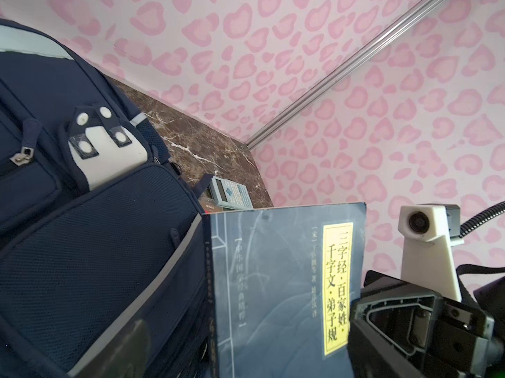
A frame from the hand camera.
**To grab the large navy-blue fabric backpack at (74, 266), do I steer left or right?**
Left.

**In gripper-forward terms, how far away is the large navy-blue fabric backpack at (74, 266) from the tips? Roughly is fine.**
9cm.

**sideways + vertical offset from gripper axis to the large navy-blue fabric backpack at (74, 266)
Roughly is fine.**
15cm to the left and 5cm down.

